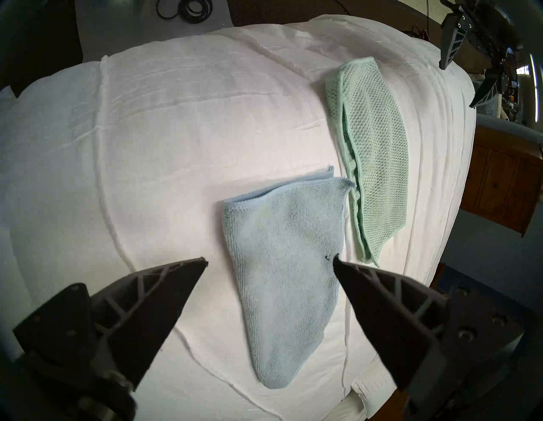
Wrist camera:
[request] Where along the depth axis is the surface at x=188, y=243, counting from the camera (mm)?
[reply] approximately 147 millimeters
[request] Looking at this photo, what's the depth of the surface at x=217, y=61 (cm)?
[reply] approximately 22.0 centimeters
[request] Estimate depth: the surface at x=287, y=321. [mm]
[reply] approximately 217 millimeters
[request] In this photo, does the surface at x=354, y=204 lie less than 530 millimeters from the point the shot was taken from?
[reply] yes
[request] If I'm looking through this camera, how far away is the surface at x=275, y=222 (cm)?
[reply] approximately 18.6 centimeters
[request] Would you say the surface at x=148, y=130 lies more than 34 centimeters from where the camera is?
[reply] no
